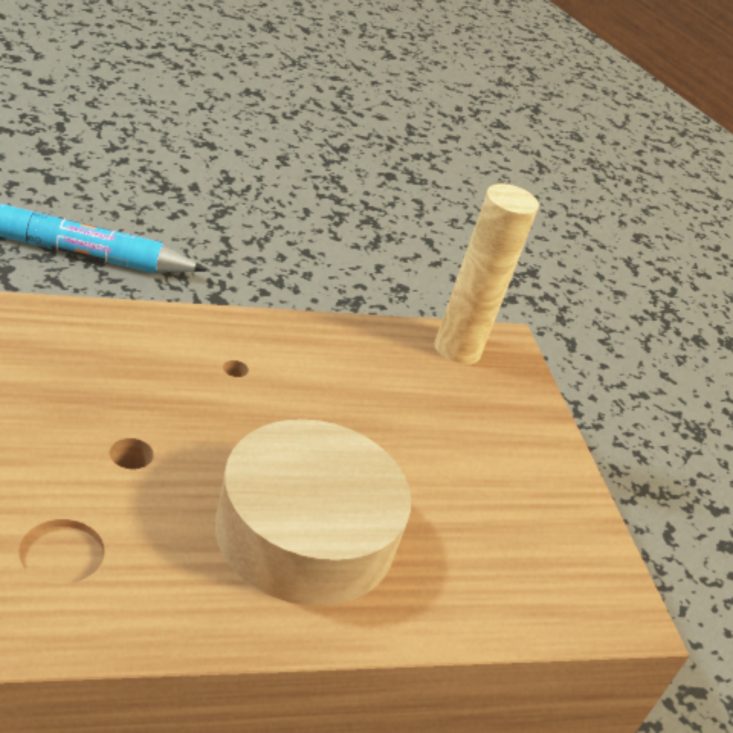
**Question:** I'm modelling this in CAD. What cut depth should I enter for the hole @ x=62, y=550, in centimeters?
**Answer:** 0.3

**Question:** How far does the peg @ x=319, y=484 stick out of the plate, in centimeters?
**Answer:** 2.0

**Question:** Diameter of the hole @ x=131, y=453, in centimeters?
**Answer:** 1.3

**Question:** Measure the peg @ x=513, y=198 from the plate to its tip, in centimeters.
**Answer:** 6.7

